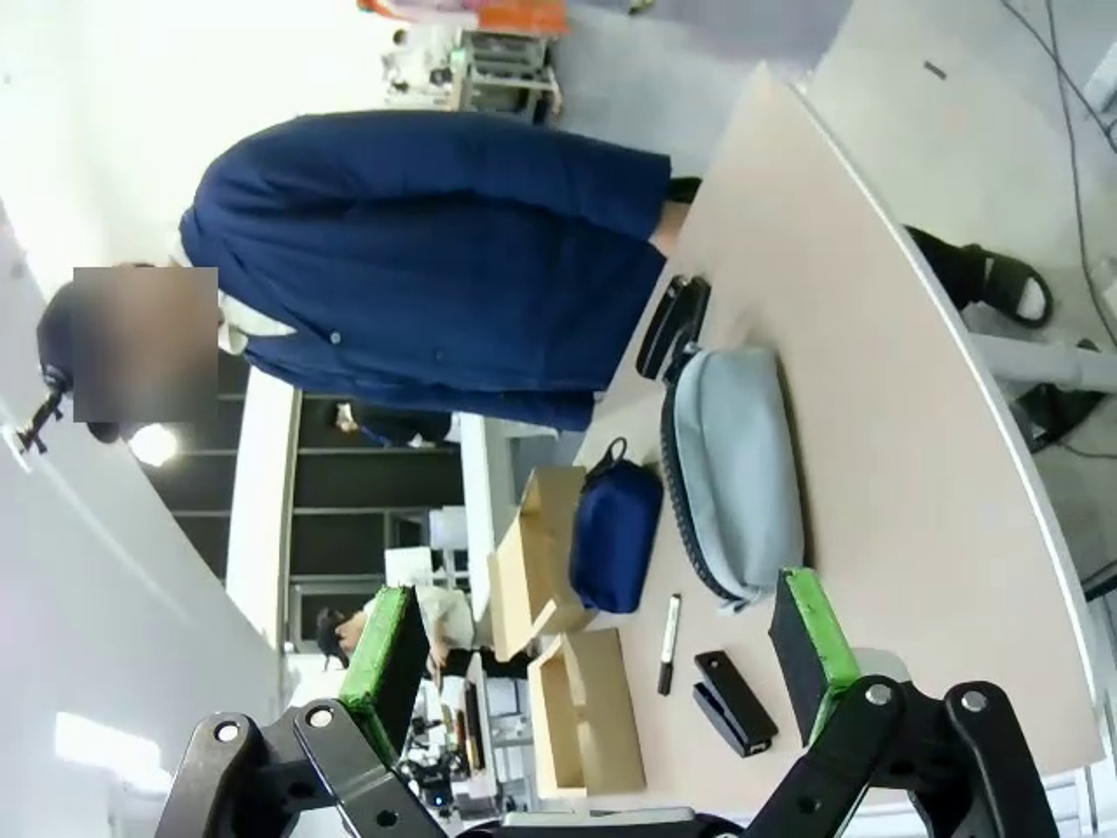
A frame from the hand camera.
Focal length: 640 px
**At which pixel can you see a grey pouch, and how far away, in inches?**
(x=735, y=470), 19.8 inches

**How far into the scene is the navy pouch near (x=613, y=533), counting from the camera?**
30.7 inches.

